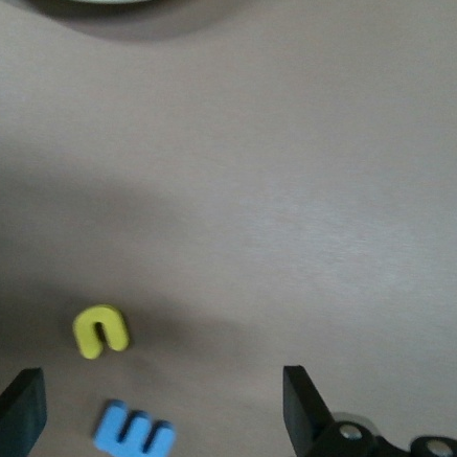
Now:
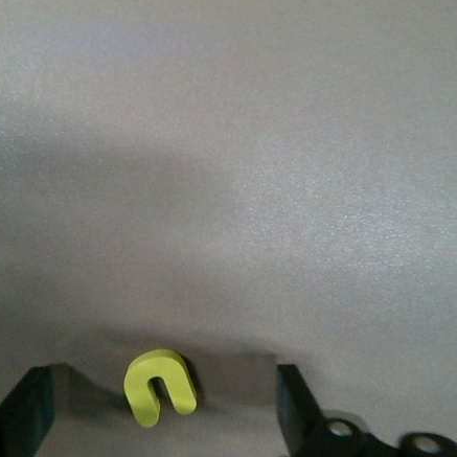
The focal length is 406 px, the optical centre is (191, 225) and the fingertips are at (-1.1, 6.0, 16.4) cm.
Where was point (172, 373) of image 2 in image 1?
[110, 320]
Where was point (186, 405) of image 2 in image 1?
[120, 344]
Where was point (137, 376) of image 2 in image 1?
[83, 321]
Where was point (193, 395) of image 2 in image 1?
[125, 336]
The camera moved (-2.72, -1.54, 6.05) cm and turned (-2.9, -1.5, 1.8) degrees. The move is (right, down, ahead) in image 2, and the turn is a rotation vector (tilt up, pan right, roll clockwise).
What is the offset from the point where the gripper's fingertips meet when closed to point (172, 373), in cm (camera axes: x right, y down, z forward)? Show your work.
Same point in image 1: (110, 320)
Lens distortion: small
With the camera's turn undone = (110, 320) rotated by (2.9, 1.5, -1.8) degrees = (124, 300)
Shift in y = 300 − 373 = -73 px
Pixels from centre = 300 − 225 = 75 px
Depth = (focal length × move down − pixels from centre × move ahead) / shift = (406 × (-1.54) − 75 × 6.05) / (-73) = (-625.24 − 453.75) / (-73) = -1078.99 / (-73) = 14.8 cm
Right of the camera = (x − centre x) × depth / focal length = (172 − 191) × 14.8 / 406 = -0.7 cm
Down from the camera = (y − centre y) × depth / focal length = (373 − 225) × 14.8 / 406 = 5.4 cm
Offset = (right, down, depth) − fingertips = (-0.7, 5.4, 14.8) − (-1.1, 6.0, 16.4) = (0.4, -0.6, -1.6) cm
If I closed now, would that point be between the fingertips? yes
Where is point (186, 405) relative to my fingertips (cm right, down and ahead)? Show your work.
Same point in image 1: (120, 344)
Lens distortion: small
With the camera's turn undone = (120, 344) rotated by (2.9, 1.5, -1.8) degrees = (135, 324)
Shift in y = 324 − 405 = -81 px
Pixels from centre = 324 − 225 = 99 px
Depth = (focal length × move down − pixels from centre × move ahead) / shift = (406 × (-1.54) − 99 × 6.05) / (-81) = (-625.24 − 598.95) / (-81) = -1224.19 / (-81) = 15.1 cm
Right of the camera = (x − centre x) × depth / focal length = (186 − 191) × 15.1 / 406 = -0.2 cm
Down from the camera = (y − centre y) × depth / focal length = (405 − 225) × 15.1 / 406 = 6.7 cm
Offset = (right, down, depth) − fingertips = (-0.2, 6.7, 15.1) − (-1.1, 6.0, 16.4) = (0.9, 0.7, -1.3) cm
If I closed now, would that point be between the fingertips? yes
